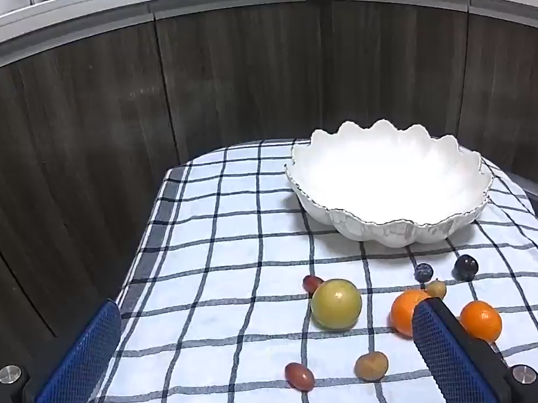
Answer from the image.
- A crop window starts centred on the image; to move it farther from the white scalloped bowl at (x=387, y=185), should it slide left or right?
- left
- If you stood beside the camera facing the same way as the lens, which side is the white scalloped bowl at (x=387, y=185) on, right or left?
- right
